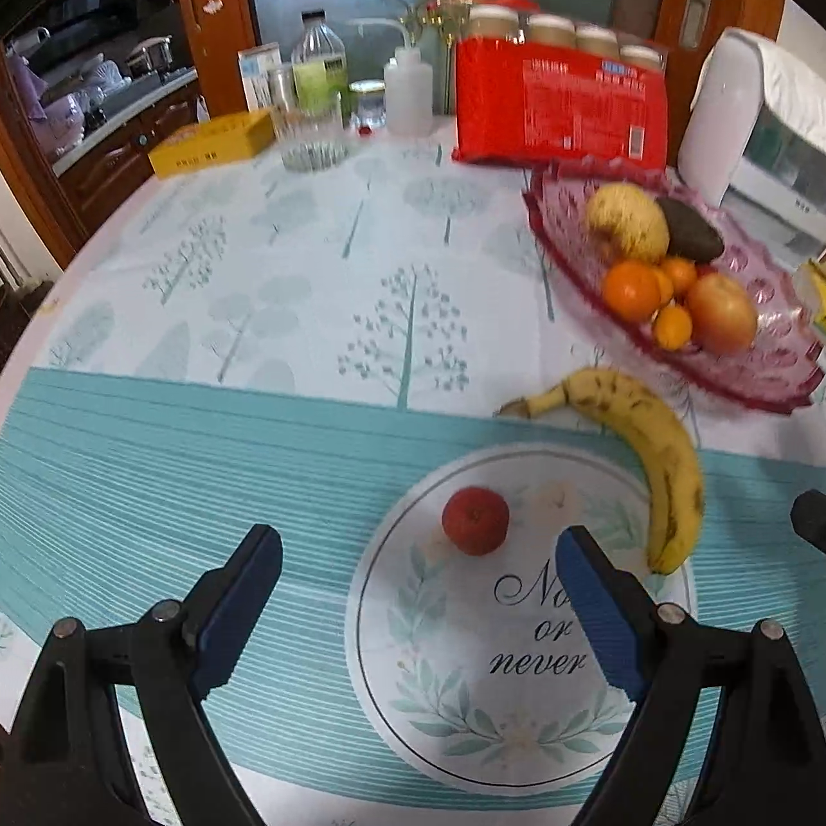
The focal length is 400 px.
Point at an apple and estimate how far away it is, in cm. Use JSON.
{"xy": [475, 517], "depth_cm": 18.2}
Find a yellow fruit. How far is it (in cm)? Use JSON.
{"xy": [672, 328], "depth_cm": 23.7}
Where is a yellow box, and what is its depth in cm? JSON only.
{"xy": [236, 136], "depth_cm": 37.7}
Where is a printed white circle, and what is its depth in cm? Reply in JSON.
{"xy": [475, 673], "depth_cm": 17.0}
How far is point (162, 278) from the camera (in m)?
0.30
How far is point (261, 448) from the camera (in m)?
0.23
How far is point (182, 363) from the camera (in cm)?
25.6
